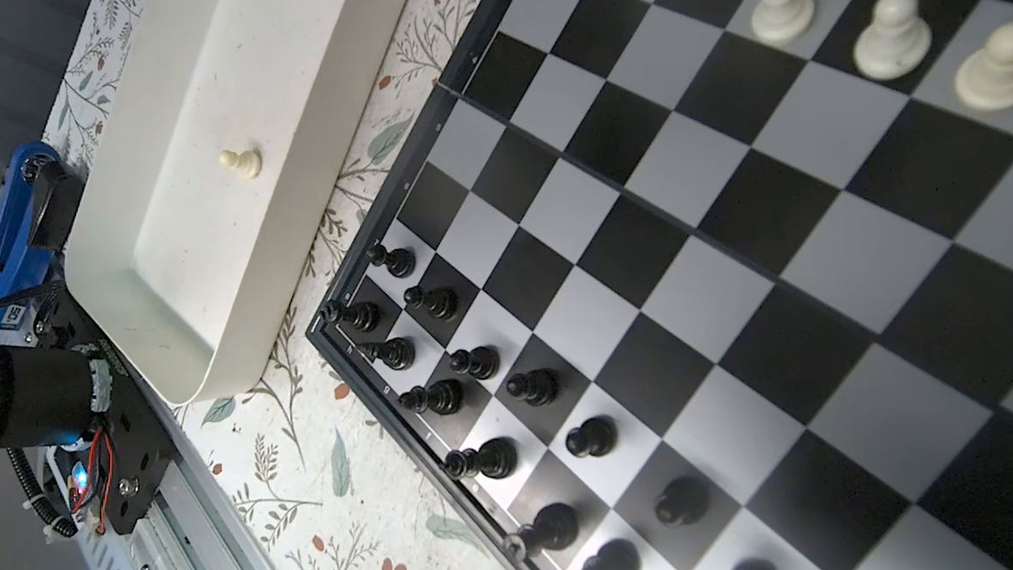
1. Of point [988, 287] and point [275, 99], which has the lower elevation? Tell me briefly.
It's point [275, 99].
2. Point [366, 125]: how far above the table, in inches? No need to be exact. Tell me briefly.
It's 0 inches up.
